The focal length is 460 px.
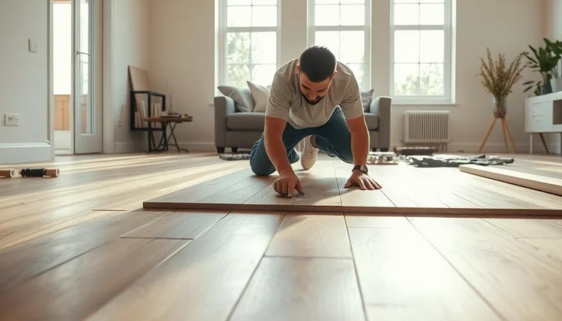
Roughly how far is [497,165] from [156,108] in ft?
15.5

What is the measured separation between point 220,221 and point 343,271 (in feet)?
1.95

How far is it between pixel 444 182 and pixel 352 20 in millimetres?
5372

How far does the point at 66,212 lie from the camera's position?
1504 mm

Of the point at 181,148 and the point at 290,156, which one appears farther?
the point at 181,148

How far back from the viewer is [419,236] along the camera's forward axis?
1.14 metres

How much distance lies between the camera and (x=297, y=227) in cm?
126

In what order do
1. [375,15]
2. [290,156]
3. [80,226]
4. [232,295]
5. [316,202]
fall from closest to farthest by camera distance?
1. [232,295]
2. [80,226]
3. [316,202]
4. [290,156]
5. [375,15]

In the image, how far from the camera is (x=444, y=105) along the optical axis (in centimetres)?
686

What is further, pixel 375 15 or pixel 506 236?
pixel 375 15

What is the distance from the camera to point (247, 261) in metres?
0.91

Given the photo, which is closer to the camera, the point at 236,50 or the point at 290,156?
the point at 290,156

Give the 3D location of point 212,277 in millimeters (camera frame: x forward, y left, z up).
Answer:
(802, 117, -201)

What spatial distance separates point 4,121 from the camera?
4087 mm

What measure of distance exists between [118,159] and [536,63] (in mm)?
5871

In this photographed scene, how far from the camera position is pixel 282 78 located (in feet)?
6.55

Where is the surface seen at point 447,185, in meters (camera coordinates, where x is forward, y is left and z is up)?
(2.21, -0.82, -0.12)

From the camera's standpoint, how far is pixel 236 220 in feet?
4.51

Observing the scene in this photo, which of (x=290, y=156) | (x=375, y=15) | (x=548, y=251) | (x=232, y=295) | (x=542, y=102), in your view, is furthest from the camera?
(x=375, y=15)

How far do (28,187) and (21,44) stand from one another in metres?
2.58

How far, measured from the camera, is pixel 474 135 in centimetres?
683

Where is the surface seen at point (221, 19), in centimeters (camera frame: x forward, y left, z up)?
(736, 96, 228)

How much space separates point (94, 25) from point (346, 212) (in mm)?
5520
